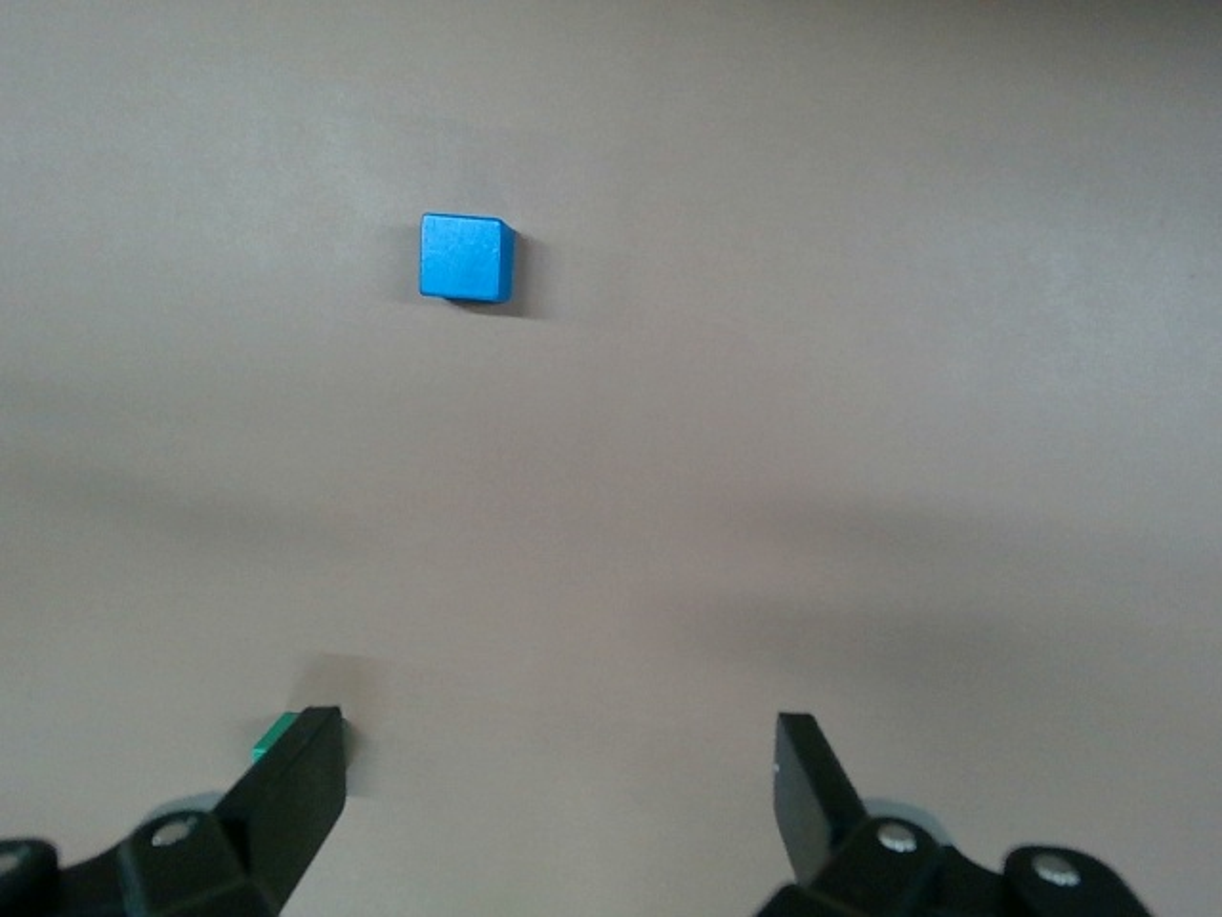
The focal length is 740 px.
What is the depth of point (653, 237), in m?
0.49
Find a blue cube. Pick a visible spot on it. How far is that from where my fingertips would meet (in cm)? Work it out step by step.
Where the fingertips would meet: at (567, 730), depth ≈ 16.4 cm
Blue cube: at (466, 256), depth ≈ 44.9 cm
Forward = object depth − fingertip depth = 44.9 − 16.4 = 28.5 cm
Right of the fingertips ≈ -8.0 cm
Down from the fingertips ≈ -18.4 cm
Total distance = √(forward² + right² + down²) = √(28.5² + (-8.0)² + (-18.4)²) = 34.9 cm
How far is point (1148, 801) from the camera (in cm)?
56.0
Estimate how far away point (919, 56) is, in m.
0.46
